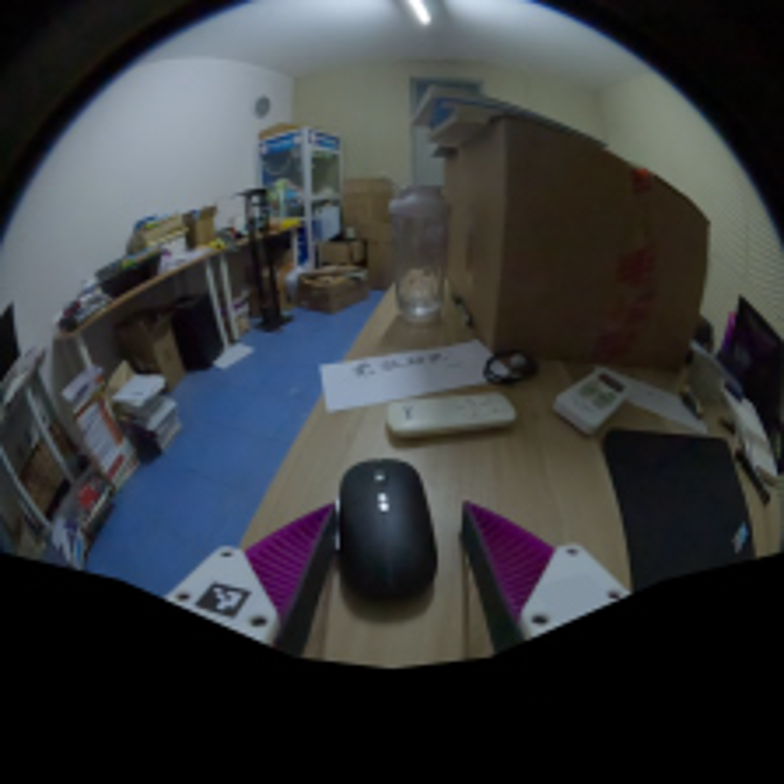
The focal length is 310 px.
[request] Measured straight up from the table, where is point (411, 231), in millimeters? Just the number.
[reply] 145
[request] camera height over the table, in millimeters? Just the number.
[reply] 186
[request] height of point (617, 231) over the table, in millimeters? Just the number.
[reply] 196
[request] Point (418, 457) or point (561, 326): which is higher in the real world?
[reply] point (561, 326)
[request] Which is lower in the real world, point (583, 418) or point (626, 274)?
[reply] point (583, 418)
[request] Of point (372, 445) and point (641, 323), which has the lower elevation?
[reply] point (372, 445)
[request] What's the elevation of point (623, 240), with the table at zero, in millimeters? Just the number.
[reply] 187
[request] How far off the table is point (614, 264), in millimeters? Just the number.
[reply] 150
